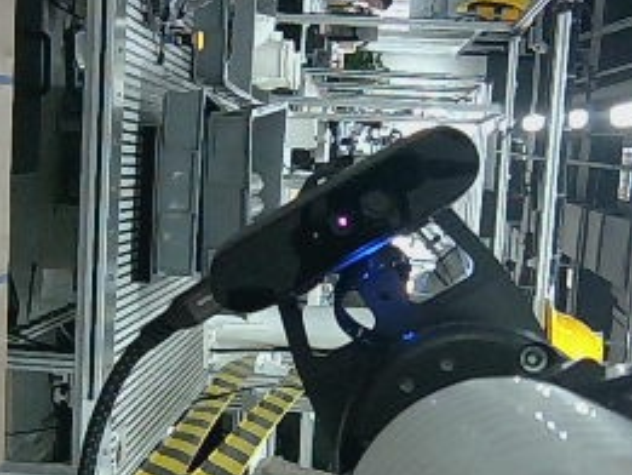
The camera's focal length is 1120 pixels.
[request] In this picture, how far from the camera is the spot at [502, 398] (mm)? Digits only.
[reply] 197
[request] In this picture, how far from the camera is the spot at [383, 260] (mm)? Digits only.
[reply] 324
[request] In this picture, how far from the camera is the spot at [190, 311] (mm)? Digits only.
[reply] 350
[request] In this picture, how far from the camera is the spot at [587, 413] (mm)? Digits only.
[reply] 185
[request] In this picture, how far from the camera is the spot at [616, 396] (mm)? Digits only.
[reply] 241
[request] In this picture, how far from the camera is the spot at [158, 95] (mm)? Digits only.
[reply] 2156
